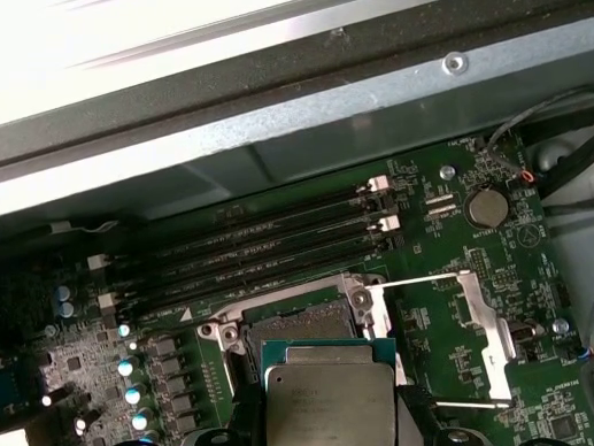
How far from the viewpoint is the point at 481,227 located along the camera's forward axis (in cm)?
23.8

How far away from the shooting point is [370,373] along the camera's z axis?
14.5 centimetres

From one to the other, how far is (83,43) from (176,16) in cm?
5.7

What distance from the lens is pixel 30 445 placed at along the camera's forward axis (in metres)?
0.22

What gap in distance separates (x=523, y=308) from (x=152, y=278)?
19.9cm

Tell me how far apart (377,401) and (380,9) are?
0.22 meters

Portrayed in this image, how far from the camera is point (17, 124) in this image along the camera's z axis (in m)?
0.10

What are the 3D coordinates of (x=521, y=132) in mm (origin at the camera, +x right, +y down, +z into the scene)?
(127, -51, 254)

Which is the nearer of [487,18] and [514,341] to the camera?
[487,18]

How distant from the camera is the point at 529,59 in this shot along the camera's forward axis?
9.5 centimetres

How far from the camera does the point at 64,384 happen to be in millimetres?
246

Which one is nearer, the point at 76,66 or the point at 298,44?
the point at 298,44

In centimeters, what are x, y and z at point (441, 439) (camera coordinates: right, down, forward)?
(3.5, 5.2, 10.7)

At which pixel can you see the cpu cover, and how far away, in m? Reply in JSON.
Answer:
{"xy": [498, 339], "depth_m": 0.187}

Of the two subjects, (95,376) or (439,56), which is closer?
(439,56)

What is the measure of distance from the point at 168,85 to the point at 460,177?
0.19 metres

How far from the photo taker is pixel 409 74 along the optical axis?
9.5 centimetres

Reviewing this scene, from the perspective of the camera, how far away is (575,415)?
236 mm
